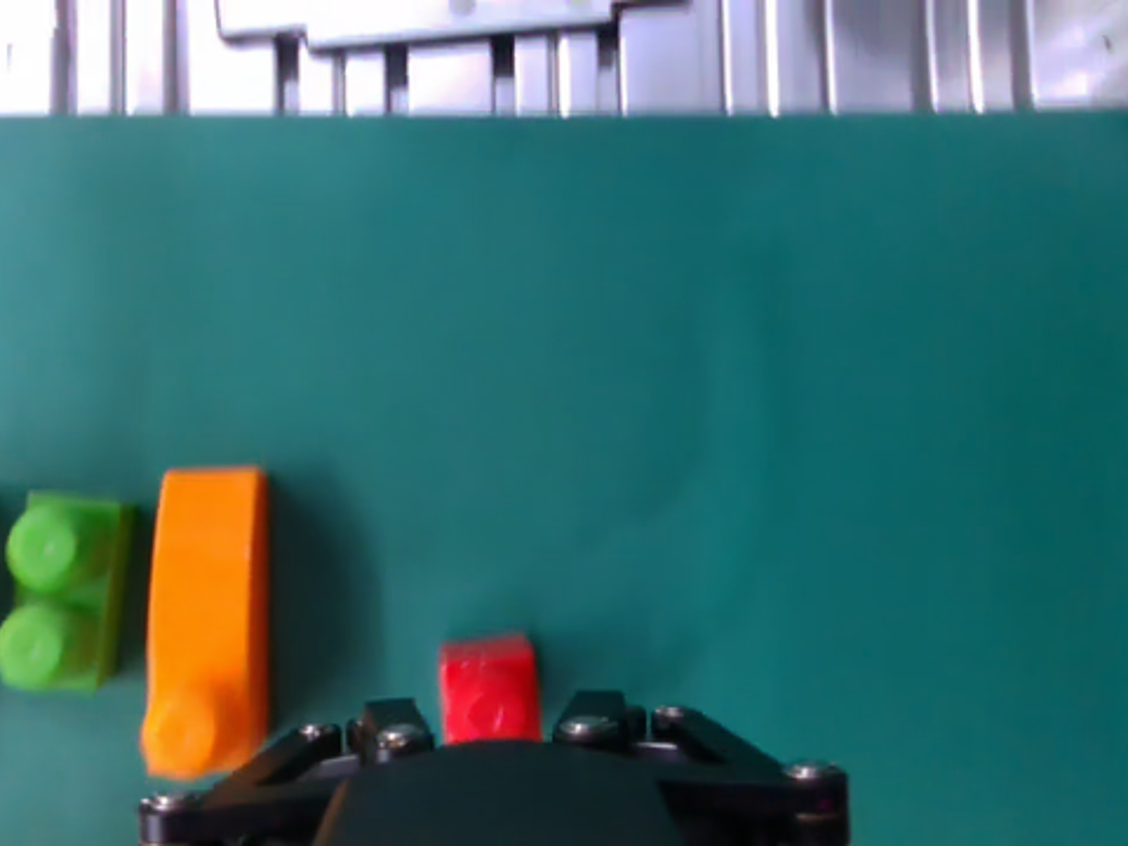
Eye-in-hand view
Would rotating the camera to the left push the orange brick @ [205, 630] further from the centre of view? no
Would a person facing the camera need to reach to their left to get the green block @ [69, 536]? no
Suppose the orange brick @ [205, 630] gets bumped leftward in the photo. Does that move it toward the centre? no
